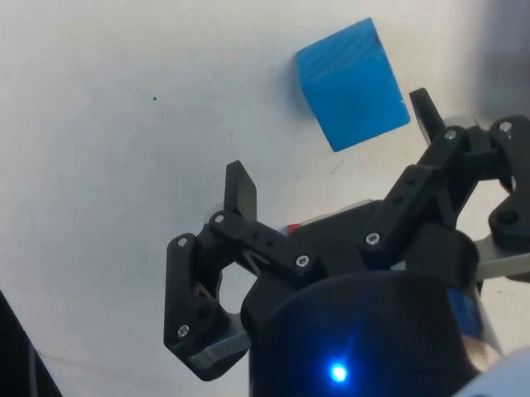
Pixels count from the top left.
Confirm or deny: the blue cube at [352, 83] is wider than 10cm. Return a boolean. False
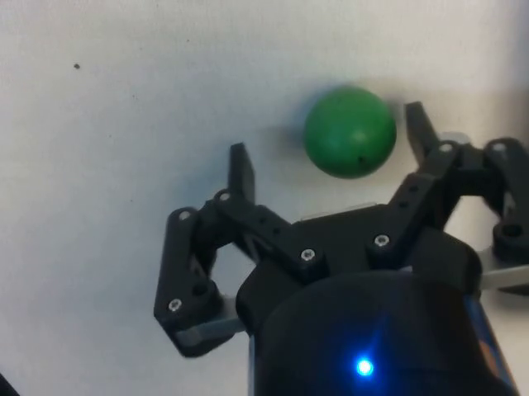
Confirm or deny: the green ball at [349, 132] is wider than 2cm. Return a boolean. True
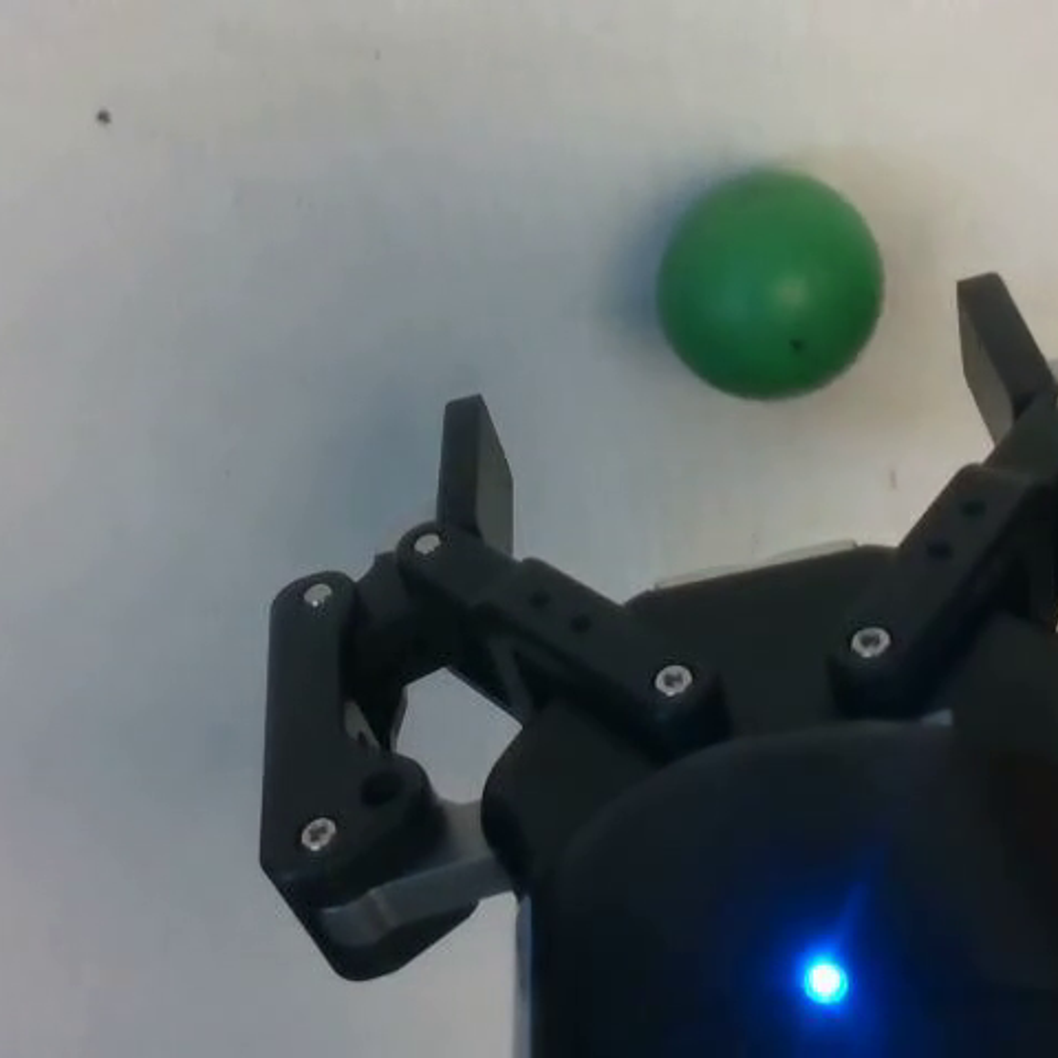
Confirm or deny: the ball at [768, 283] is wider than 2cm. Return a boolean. True
